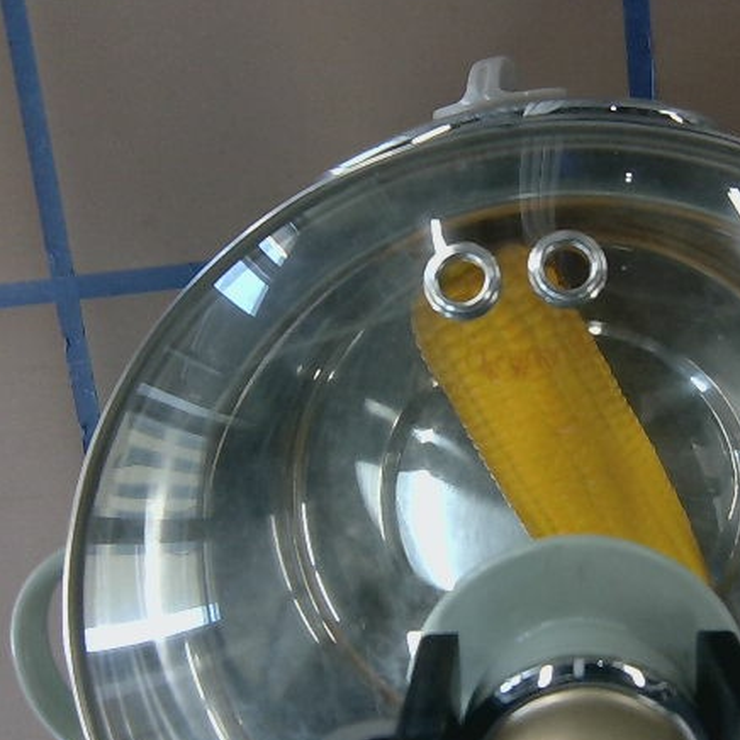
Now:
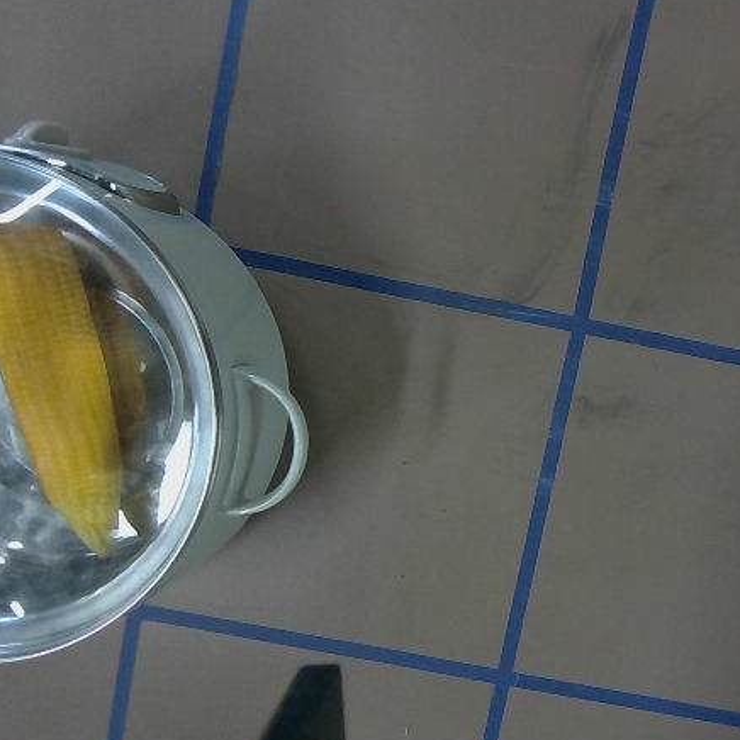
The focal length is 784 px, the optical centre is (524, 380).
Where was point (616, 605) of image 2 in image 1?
out of view
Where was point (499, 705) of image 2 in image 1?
out of view
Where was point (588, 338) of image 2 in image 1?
out of view
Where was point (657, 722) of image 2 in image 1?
out of view
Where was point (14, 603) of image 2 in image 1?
out of view
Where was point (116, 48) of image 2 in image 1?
out of view
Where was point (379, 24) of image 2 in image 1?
out of view
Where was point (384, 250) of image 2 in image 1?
out of view
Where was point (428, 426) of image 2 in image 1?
out of view
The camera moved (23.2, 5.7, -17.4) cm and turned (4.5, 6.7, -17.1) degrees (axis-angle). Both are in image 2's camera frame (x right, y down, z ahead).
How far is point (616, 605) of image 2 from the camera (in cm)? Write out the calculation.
In image 1: out of view, so can't triangulate
Depth: about 52.0 cm
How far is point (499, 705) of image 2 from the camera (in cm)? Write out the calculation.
In image 1: out of view, so can't triangulate
Depth: about 52.4 cm
